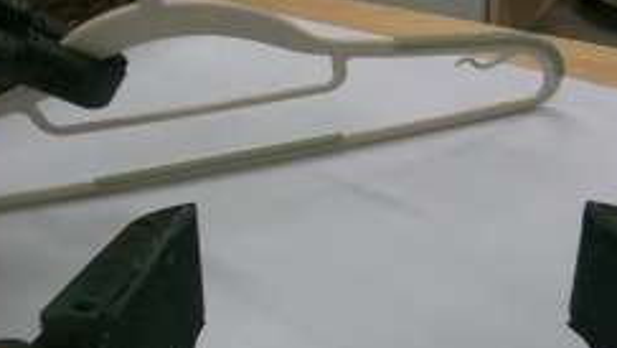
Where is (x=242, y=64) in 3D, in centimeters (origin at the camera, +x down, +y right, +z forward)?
(-8.5, -5.1, 44.2)

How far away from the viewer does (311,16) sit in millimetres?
546

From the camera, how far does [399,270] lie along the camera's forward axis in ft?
0.828

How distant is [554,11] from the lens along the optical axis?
5.912ft

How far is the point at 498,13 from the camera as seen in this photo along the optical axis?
1483 millimetres

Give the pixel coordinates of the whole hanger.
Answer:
(224, 29)

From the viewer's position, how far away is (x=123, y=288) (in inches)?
2.78

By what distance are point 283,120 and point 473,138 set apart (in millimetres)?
124

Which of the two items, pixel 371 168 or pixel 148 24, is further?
pixel 371 168

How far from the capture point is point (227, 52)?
462 millimetres

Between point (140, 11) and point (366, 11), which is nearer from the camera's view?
point (140, 11)

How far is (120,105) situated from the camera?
416 mm

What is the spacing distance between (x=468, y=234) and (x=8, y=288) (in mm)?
229

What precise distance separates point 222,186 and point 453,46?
0.153 meters

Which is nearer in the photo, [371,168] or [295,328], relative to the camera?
[295,328]

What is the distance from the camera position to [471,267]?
248 millimetres

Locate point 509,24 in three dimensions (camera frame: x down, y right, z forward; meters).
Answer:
(-0.425, 0.572, 1.558)

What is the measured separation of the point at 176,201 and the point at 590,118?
0.248m
